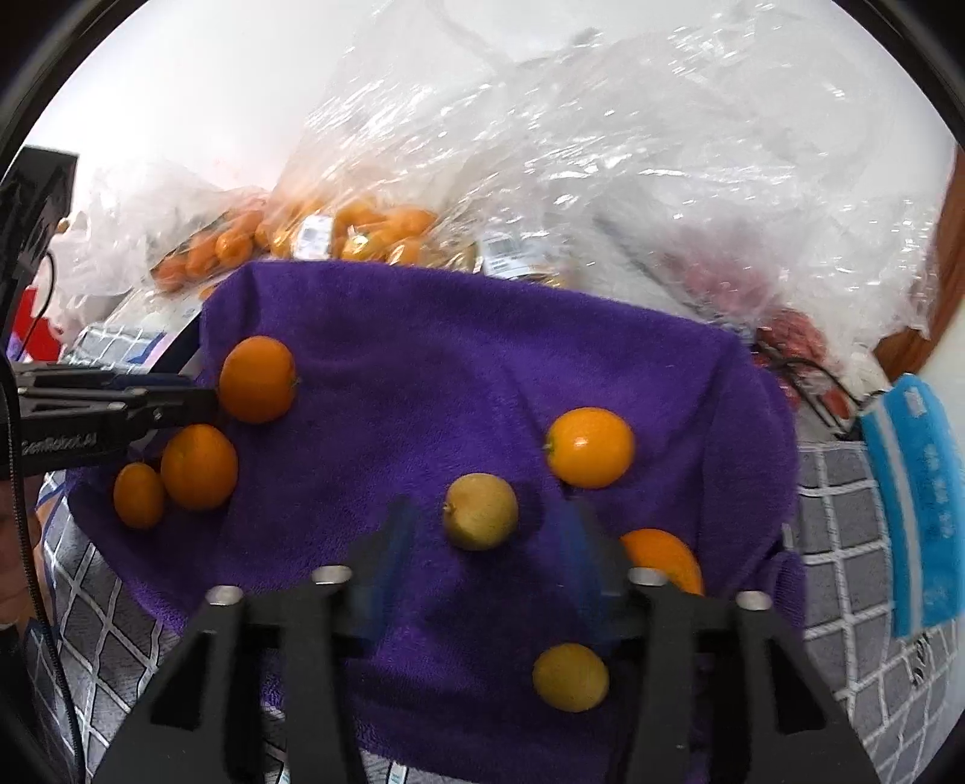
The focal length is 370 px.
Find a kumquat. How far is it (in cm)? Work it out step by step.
Location: (590, 446)
Opposite edges: (546, 448), (635, 448)
Size in the image = 635 - 546 = 89 px
Actual size ~ 3.5 cm
Distance from the camera = focal length * actual size / size in the image = 370 * 3.5 / 89 = 14.6 cm
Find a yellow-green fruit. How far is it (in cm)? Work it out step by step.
Location: (480, 510)
Opposite edges: (480, 473), (480, 550)
Size in the image = 550 - 473 = 77 px
Actual size ~ 2.7 cm
Distance from the camera = focal length * actual size / size in the image = 370 * 2.7 / 77 = 13.0 cm
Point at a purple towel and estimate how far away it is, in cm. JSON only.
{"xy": [453, 350], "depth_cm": 19.6}
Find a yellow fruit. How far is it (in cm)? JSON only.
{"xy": [570, 676], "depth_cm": 9.1}
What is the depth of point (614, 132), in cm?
14.9
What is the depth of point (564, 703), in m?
0.09
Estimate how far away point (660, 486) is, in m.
0.15
